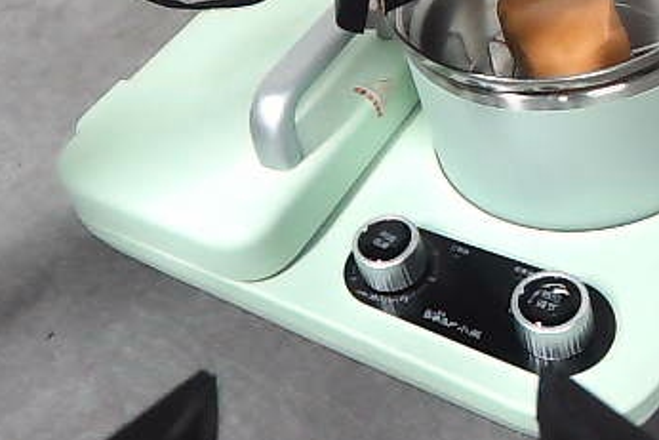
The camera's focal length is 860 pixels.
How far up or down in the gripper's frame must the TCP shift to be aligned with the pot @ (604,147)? down 1.7in
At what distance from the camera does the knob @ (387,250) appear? around 15.6in
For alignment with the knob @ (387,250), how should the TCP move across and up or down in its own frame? right 0.3in, down 3.8in
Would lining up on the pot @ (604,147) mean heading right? yes
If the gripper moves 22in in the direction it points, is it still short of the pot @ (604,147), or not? no
